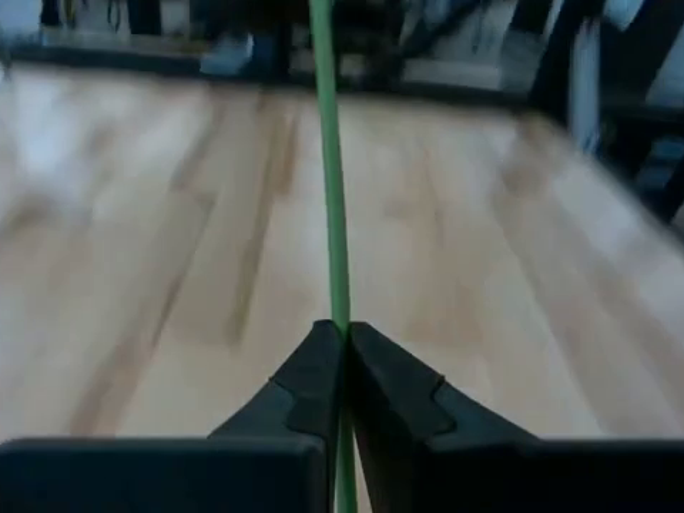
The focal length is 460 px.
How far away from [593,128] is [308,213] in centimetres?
36.7

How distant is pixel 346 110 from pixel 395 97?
0.088 meters

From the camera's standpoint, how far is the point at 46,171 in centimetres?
35.6

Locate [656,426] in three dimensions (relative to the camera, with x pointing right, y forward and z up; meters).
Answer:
(0.149, 0.231, -0.081)

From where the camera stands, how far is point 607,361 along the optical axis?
26.4 cm

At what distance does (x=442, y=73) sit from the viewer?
2.097 feet

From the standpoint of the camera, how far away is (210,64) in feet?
1.883

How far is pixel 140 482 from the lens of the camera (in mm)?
34

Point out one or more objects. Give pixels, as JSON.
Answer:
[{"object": "stem", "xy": [331, 214]}]

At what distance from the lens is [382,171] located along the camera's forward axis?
0.427 meters

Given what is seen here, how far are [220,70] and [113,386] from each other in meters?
0.479

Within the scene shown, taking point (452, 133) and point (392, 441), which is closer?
point (392, 441)

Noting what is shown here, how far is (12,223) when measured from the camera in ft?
0.965

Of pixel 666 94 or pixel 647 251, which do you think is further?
pixel 666 94

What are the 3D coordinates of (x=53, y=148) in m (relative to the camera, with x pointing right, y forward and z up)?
(-0.256, 0.386, 0.095)

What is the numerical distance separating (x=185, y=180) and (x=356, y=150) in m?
0.172

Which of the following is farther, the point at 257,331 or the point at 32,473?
the point at 257,331

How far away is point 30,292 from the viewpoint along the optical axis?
245mm
